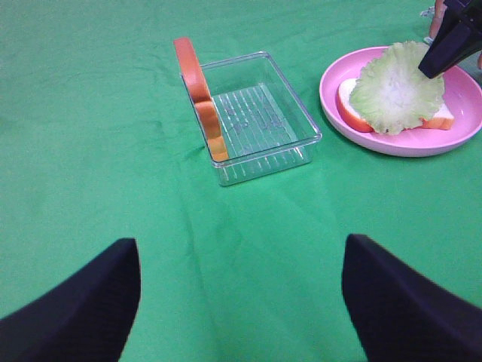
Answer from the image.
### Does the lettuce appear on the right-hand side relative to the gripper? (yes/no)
yes

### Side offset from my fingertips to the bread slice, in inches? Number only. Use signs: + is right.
10.4

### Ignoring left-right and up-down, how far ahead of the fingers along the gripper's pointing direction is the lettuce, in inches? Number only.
14.6

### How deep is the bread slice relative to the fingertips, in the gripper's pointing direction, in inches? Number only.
14.2

